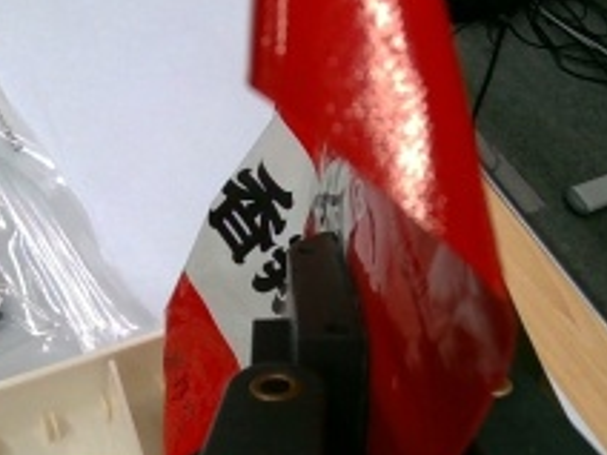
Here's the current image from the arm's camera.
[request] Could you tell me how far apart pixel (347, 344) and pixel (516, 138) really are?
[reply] 154.8 centimeters.
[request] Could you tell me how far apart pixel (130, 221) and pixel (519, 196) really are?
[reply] 123.1 centimeters.
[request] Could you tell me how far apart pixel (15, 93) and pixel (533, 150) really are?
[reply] 136.1 centimeters.
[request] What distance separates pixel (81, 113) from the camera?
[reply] 36.7 centimeters.
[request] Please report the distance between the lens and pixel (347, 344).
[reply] 7.7 centimeters.
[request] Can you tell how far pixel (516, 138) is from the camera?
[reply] 152.1 centimeters.
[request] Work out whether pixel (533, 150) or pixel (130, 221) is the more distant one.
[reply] Pixel (533, 150).
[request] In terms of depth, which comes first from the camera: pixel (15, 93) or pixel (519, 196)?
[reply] Pixel (15, 93).
